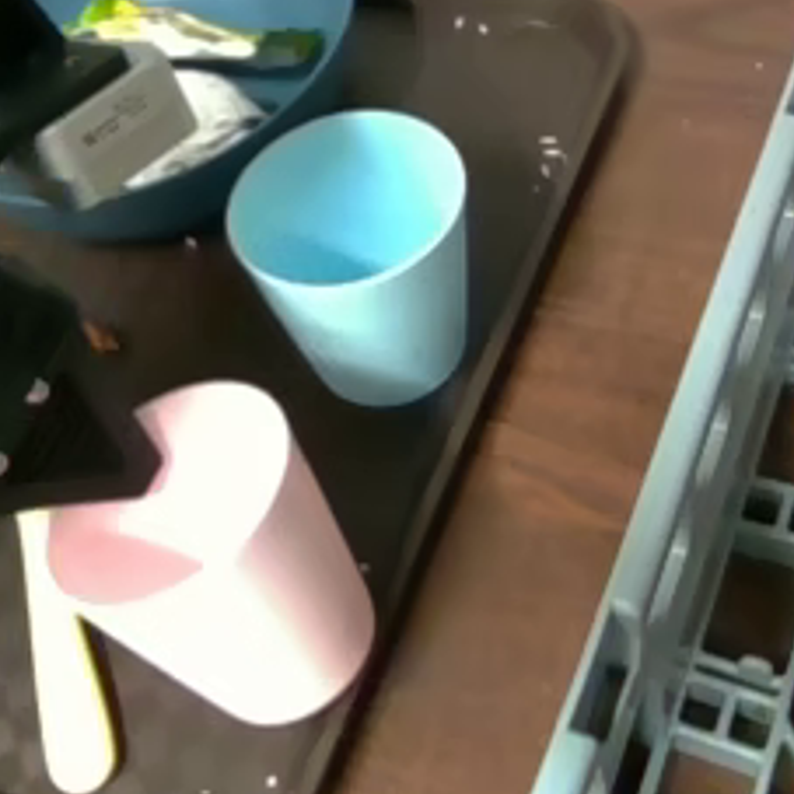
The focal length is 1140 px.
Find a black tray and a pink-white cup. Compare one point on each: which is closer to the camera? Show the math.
Black tray: at (494, 57), depth ≈ 50.2 cm
Pink-white cup: at (285, 617), depth ≈ 31.3 cm
Depths: 31.3 < 50.2
Answer: pink-white cup
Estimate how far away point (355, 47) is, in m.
0.529
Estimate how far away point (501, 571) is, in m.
0.370
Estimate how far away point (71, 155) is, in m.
0.270
